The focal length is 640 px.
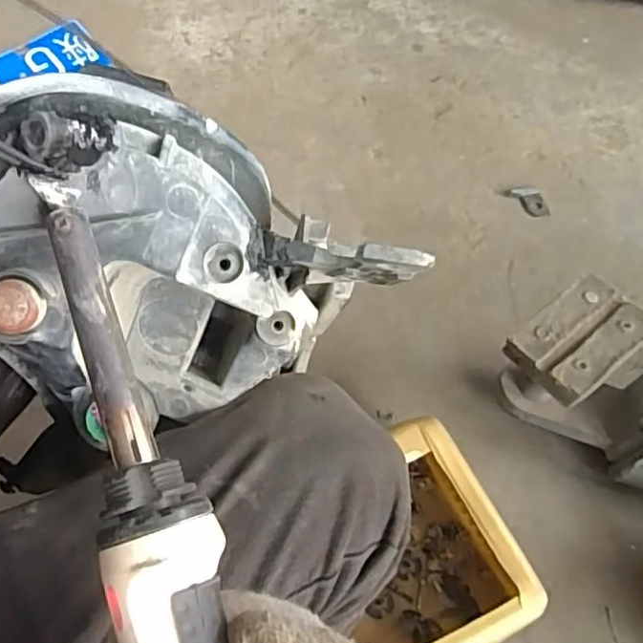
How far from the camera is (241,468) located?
0.297 m

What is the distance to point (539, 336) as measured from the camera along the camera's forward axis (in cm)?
63.0

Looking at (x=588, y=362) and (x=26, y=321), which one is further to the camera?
(x=588, y=362)

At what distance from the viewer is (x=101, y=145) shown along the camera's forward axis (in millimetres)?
185

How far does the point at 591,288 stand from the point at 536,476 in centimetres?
22.5

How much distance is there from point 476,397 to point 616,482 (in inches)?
6.65

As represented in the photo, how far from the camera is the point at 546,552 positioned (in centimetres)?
71.2

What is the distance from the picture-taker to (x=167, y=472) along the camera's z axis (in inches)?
6.13

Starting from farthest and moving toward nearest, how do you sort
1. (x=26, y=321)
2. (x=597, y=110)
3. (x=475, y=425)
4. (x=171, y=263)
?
(x=597, y=110), (x=475, y=425), (x=171, y=263), (x=26, y=321)

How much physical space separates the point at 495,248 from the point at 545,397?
0.812 feet

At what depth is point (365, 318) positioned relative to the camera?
2.635 feet

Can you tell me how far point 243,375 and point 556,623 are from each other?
1.729 ft

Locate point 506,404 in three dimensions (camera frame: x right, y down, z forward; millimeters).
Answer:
(198, 92, 738)

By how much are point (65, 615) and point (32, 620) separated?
0.048 feet

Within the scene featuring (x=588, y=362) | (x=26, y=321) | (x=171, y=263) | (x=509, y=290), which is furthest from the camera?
(x=509, y=290)

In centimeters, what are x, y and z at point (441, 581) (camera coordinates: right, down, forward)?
(11.9, 26.7, 67.6)

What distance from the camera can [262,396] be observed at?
12.88 inches

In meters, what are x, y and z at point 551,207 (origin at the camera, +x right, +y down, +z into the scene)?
(0.311, -0.157, 0.941)

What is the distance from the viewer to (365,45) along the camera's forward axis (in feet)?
3.506

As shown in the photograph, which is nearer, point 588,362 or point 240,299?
point 240,299

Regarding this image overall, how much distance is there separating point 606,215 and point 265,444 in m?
0.790

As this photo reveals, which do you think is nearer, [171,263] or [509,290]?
[171,263]

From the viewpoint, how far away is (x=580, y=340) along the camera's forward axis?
634 mm
